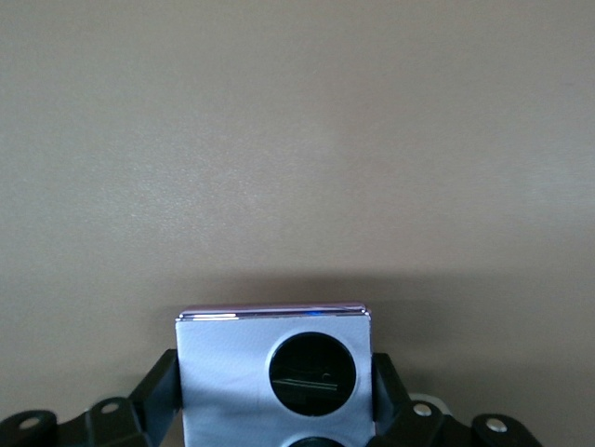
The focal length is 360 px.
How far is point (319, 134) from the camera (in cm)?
16.4
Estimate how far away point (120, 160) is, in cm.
16.0
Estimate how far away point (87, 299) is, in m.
0.16
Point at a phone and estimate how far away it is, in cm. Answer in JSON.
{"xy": [275, 374], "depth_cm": 13.5}
